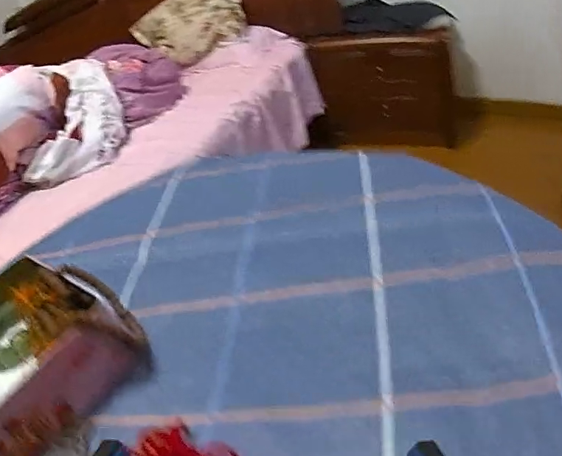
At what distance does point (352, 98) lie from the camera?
1.714 meters

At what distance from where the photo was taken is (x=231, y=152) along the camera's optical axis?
113.0 cm

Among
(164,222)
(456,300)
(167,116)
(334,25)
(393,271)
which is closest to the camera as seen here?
(456,300)

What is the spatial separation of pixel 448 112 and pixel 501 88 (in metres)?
0.494

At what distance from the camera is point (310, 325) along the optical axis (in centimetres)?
26.2

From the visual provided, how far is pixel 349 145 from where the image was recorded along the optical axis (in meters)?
1.835

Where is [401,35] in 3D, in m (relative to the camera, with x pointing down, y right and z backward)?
(-0.737, 0.442, -1.545)

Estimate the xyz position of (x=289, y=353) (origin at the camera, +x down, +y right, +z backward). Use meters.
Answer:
(0.071, 0.005, -0.248)

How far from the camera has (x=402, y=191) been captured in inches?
13.75

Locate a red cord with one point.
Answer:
[189,454]

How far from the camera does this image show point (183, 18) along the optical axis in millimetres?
1665

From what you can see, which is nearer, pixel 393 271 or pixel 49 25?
pixel 393 271

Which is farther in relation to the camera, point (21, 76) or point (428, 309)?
point (21, 76)

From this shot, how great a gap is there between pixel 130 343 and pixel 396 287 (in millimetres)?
169

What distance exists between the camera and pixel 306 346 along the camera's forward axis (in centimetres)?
24.9

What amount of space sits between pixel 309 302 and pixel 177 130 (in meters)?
0.944

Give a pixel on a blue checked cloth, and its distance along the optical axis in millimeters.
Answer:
[462, 328], 231 millimeters

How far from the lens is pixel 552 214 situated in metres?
1.255

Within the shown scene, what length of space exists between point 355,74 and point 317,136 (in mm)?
324
